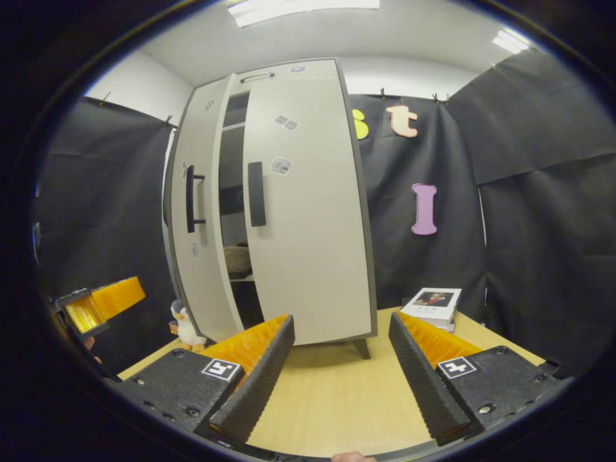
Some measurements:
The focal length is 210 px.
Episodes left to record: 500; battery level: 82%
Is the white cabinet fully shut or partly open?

Partly open

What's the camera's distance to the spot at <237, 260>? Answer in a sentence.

I'd estimate 43.3 centimetres.

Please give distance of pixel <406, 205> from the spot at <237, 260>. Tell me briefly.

~76.3 centimetres

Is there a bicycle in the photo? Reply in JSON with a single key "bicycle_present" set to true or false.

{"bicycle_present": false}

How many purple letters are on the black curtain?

There is one purple letter on the black curtain.

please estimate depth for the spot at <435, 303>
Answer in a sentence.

The spot at <435, 303> sits about 48.5 centimetres away.

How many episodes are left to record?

There are 500 episodes left to record.

